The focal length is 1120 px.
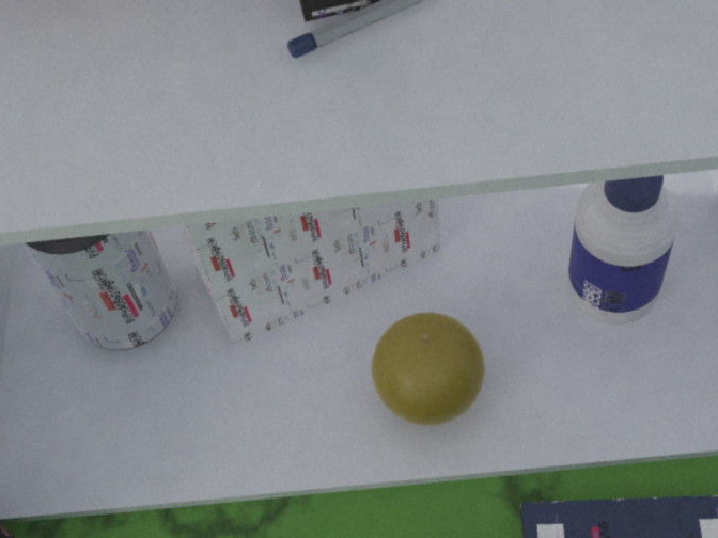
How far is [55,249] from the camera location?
599mm

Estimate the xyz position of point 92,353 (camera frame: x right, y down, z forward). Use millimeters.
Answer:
(-167, 53, 701)

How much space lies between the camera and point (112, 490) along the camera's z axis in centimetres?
65.3

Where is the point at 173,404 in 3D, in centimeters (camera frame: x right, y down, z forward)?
(-11.2, 8.2, 67.8)

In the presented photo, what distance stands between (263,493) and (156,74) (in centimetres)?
29.3

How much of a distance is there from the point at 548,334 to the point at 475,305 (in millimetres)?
48

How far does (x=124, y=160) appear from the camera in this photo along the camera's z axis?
1.359 ft

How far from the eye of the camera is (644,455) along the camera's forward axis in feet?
2.08

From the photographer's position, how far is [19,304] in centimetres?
72.5

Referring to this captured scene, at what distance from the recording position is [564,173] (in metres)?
0.39

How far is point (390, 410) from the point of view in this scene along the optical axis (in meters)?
0.64

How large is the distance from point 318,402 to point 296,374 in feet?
0.08

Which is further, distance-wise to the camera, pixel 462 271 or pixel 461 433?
pixel 462 271

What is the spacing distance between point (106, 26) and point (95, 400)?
0.30 metres

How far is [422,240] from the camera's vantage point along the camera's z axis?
696 mm

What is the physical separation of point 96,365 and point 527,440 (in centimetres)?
26.8

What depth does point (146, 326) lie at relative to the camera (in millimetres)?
684

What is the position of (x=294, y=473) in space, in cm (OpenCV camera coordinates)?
(-3.7, 11.8, 64.8)
